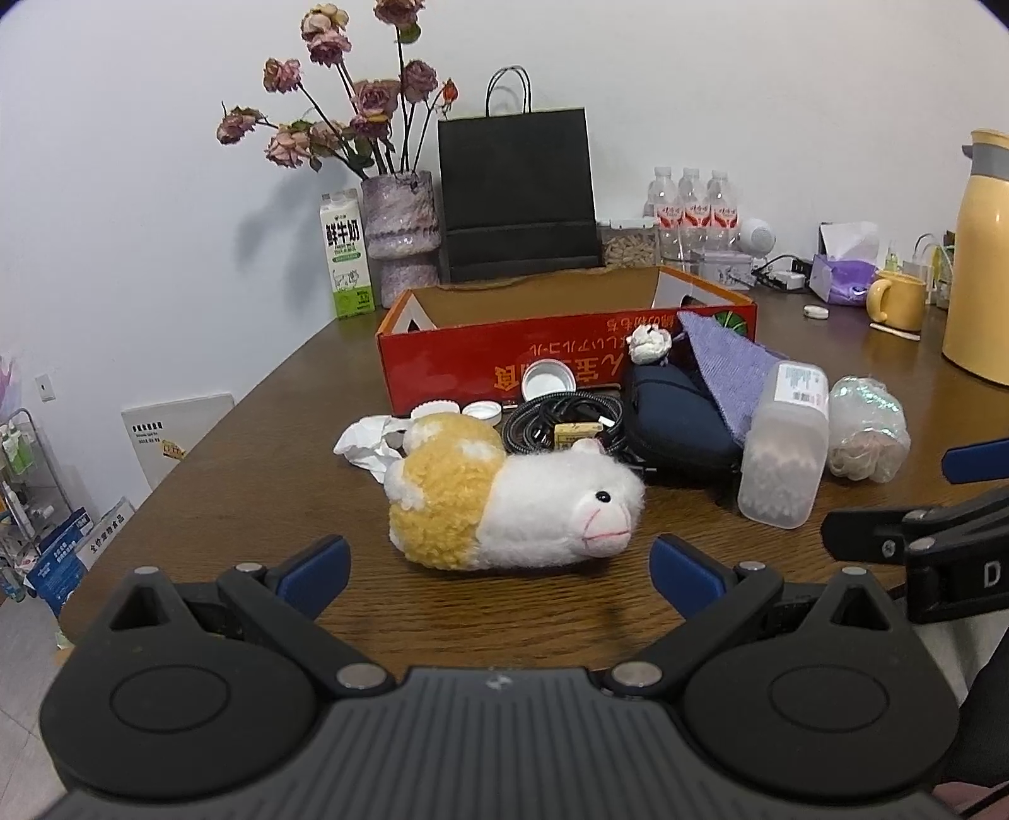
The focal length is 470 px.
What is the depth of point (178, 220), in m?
0.818
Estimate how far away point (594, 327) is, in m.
0.366
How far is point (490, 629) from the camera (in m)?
0.192
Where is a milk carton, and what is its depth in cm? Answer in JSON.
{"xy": [341, 212], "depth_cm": 75.0}
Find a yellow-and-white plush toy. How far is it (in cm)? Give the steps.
Location: (471, 505)
Edges: (385, 479), (635, 526)
Size in pixels = √((635 − 385)² + (526 − 479)²) = 254 px
Physical size ≈ 11.2 cm
Distance = focal length × physical size / size in pixels = 470 × 11.2 / 254 = 20.7 cm
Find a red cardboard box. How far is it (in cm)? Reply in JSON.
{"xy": [464, 342], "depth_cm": 36.4}
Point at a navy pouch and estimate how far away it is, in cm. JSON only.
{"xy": [674, 428], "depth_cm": 25.9}
